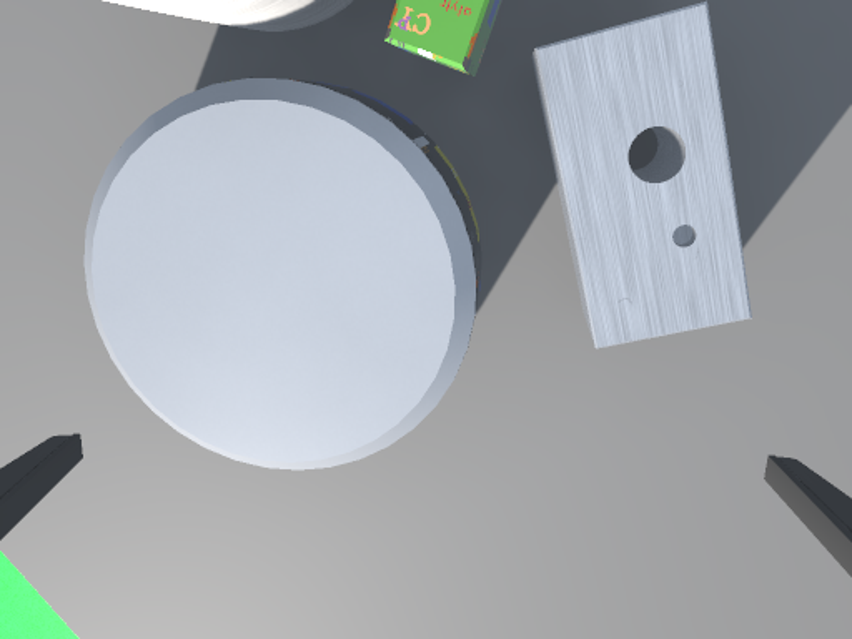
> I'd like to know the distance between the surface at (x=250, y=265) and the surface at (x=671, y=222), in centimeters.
8 cm
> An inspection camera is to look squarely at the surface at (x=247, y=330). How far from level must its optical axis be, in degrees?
90°
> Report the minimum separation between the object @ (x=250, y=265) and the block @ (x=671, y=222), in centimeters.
2 cm
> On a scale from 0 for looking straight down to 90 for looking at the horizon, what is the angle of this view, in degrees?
18°
